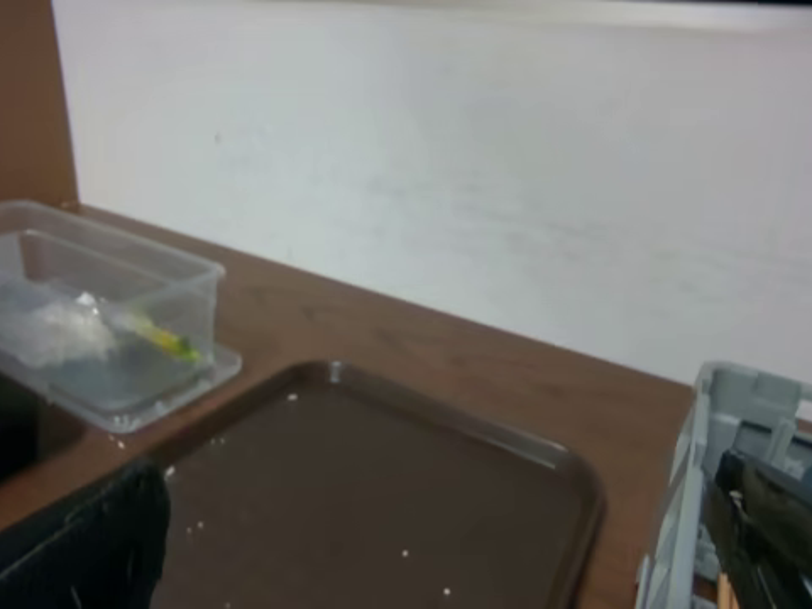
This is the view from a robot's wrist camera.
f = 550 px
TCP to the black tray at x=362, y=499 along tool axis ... 22.4 centimetres
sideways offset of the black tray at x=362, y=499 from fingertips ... Left by 4.8 centimetres
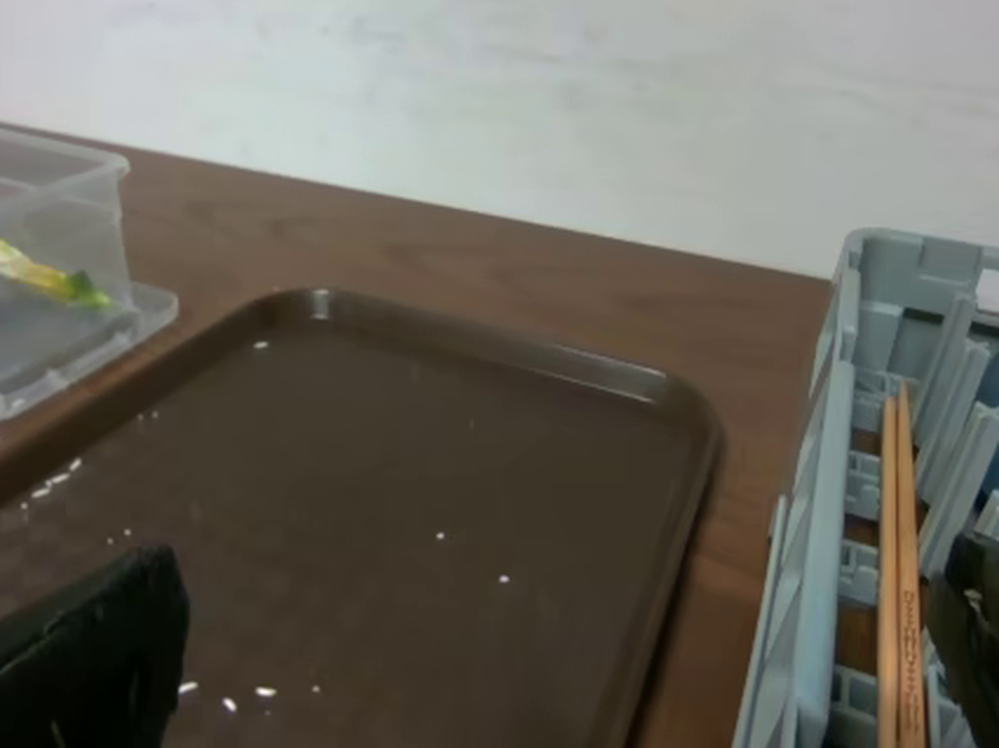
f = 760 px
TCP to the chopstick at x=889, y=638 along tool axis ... 13.6 centimetres
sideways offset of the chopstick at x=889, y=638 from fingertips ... Right by 12.6 centimetres
